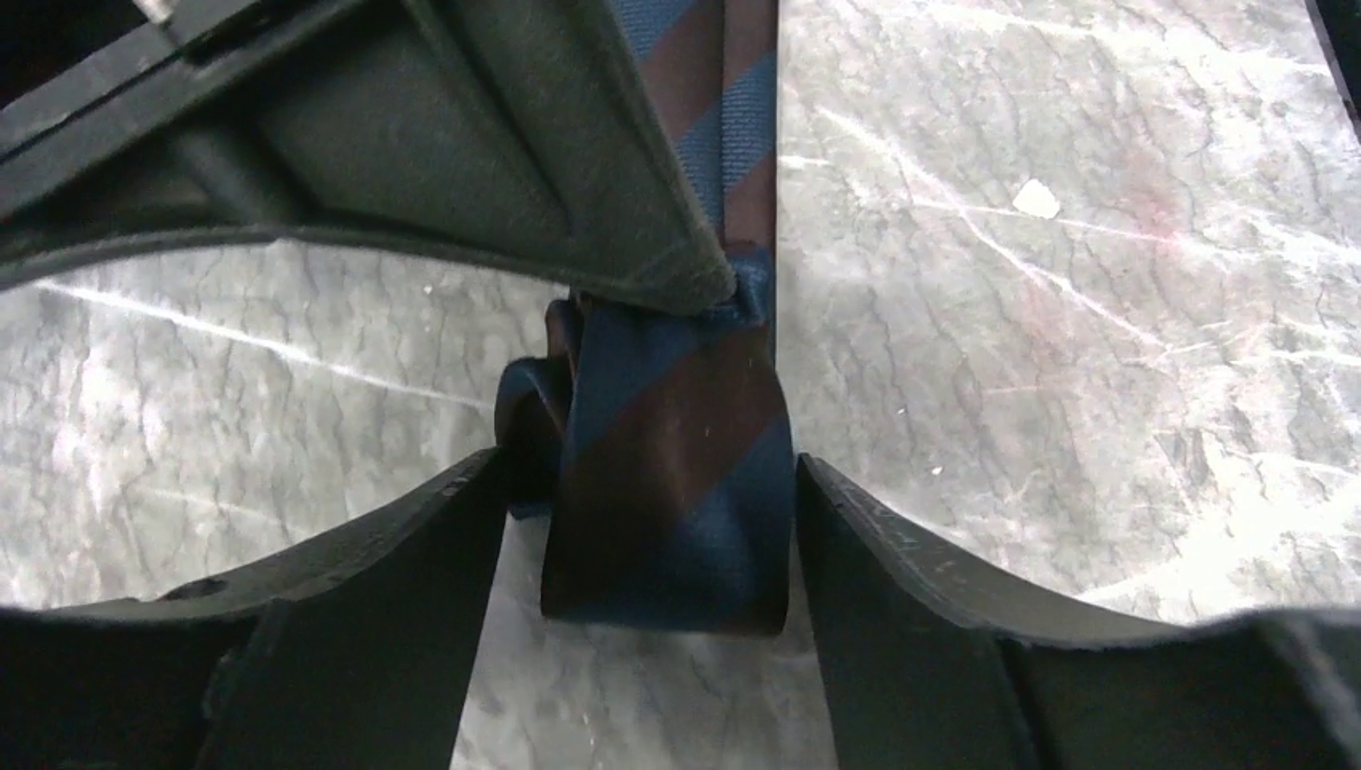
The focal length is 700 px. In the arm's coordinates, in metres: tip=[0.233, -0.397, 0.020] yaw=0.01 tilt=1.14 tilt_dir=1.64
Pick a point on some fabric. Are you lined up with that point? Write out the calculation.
Fabric: at (639, 416)
Going straight down, the gripper lands at: (650, 470)
Offset right in the picture ≈ 0.002 m
Offset up in the picture ≈ 0.006 m
Picture right, in the arm's axes = (cos(yaw), sin(yaw)) = (cos(0.01), sin(0.01)) = (1.000, 0.010)
Picture up, in the arm's axes = (-sin(yaw), cos(yaw)) = (-0.010, 1.000)
Move = offset right × picture right + offset up × picture up = 0.002 × (1.000, 0.010) + 0.006 × (-0.010, 1.000) = (0.002, 0.006) m
Target = tip + move = (0.233, -0.397) + (0.002, 0.006) = (0.235, -0.391) m
Length of the move = √(0.002² + 0.006²) = 0.006 m
Lined up (within 0.02 m)? 0.006 < 0.02, so yes
